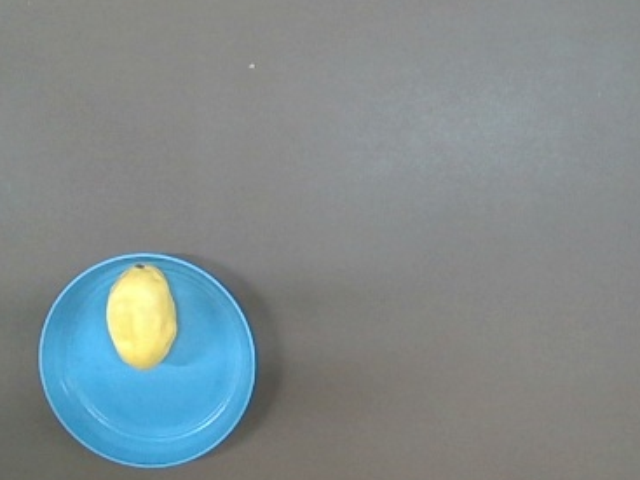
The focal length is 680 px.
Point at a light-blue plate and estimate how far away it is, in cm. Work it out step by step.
Position in the image: (161, 416)
Opposite edges: (39, 360), (255, 360)
Apparent size = 255 − 39 = 216 px
True size ≈ 19.5 cm
Depth = focal length × true size ÷ apparent size = 680 × 19.5 ÷ 216 = 61.4 cm
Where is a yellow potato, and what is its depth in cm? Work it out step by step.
Position in the image: (142, 320)
Opposite edges: (127, 270), (156, 366)
Apparent size = √((156 − 127)² + (366 − 270)²) = 100 px
True size ≈ 8.6 cm
Depth = focal length × true size ÷ apparent size = 680 × 8.6 ÷ 100 = 58.5 cm
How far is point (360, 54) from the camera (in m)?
0.603
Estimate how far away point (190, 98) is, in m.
0.608
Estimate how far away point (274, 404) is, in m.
0.633
